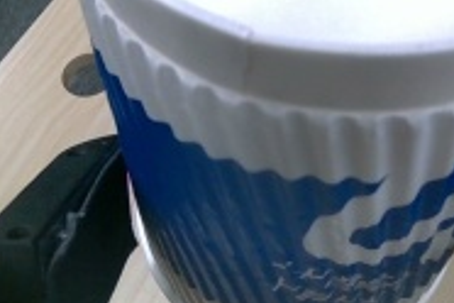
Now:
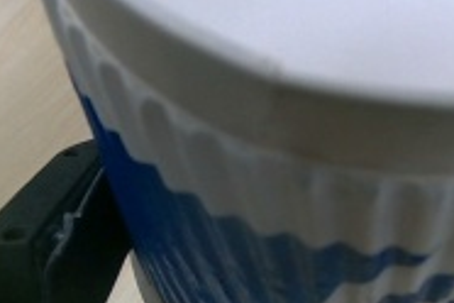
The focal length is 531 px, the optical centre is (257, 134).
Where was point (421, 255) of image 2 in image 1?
on the gripper
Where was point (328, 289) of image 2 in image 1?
on the gripper
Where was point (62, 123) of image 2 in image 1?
out of view
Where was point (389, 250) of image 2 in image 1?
on the gripper
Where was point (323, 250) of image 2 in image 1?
on the gripper
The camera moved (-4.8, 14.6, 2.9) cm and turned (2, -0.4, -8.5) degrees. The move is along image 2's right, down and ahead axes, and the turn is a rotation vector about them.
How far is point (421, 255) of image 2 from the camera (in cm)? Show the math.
Same point in image 1: it moves with the camera, so can't triangulate
Estimated depth: about 5.7 cm
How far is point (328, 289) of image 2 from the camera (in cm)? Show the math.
Same point in image 1: it moves with the camera, so can't triangulate
Estimated depth: about 6.2 cm
